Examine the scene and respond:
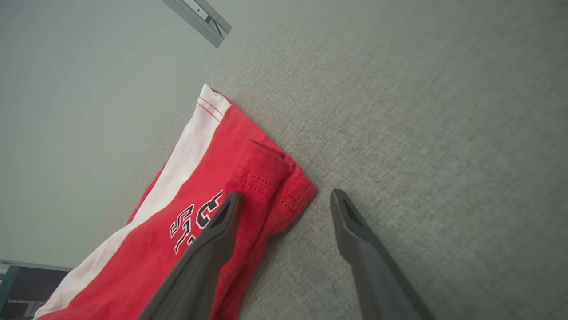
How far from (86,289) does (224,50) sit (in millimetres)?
295

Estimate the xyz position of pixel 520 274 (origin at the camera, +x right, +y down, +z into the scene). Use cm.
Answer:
(7.0, 2.8, 6.1)

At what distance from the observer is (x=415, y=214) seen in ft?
0.267

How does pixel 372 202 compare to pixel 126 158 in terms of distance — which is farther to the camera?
pixel 126 158

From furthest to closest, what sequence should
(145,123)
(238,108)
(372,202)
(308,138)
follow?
(145,123), (238,108), (308,138), (372,202)

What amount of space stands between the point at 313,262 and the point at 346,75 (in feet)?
0.332

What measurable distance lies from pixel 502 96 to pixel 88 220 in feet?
3.202

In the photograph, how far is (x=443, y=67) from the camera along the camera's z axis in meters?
0.091

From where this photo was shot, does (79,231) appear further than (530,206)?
Yes

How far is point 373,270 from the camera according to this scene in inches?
2.66

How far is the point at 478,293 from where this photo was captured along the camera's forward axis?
0.214ft

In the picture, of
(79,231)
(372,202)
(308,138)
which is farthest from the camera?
(79,231)

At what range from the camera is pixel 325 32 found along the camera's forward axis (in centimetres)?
14.9

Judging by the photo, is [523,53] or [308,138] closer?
[523,53]

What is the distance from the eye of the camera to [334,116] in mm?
117

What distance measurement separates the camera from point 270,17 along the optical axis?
22.3 centimetres

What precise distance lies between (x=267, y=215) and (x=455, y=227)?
7.5cm

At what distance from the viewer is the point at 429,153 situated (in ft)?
0.277

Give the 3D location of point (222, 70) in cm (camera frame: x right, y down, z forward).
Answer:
(-6.9, -12.1, 24.7)

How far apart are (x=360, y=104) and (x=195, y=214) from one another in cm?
11.6

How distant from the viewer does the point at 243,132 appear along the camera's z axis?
149 millimetres

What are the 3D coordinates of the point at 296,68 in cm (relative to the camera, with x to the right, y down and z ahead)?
(0.9, -7.7, 15.3)

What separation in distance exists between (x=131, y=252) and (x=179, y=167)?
0.077m
